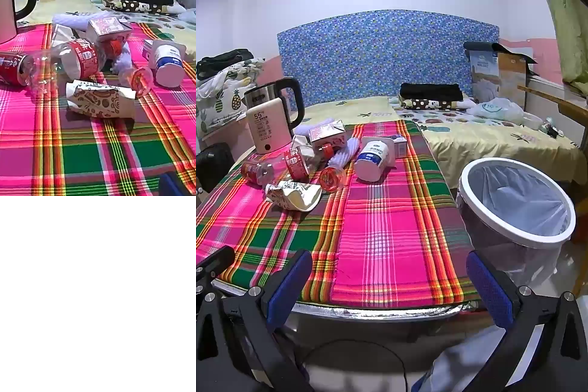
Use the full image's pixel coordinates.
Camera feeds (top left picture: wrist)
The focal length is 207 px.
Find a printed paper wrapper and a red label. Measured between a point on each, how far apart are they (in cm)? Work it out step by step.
Printed paper wrapper: pixel (101, 103), depth ≈ 22.5 cm
Red label: pixel (86, 58), depth ≈ 26.8 cm
Gap across the image ≈ 6.4 cm
Depth gap = 26.8 − 22.5 = 4.3 cm
Distance = √(gap across the image² + depth gap²) = √(6.4² + 4.3²) = 7.7 cm
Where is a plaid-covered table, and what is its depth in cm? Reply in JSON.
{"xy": [44, 152], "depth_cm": 20.4}
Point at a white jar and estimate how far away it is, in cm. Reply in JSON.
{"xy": [169, 60], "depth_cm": 27.4}
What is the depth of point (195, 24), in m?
0.966
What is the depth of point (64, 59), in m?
0.266
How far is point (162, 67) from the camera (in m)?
0.279
